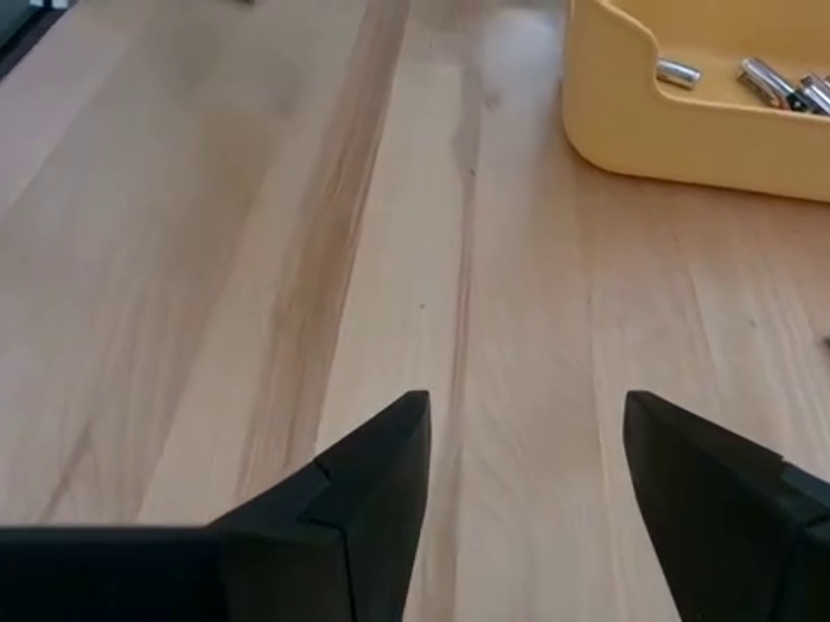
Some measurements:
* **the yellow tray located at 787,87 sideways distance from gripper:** Right by 16 cm
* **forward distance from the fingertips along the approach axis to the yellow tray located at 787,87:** 23 cm
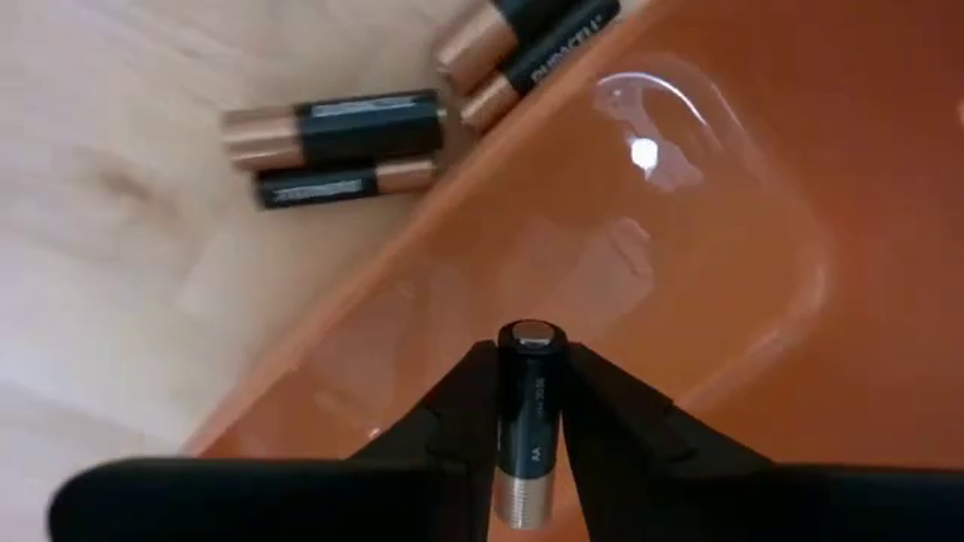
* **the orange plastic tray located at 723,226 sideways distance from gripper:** Right by 6 cm
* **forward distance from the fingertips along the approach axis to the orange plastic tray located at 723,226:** 5 cm
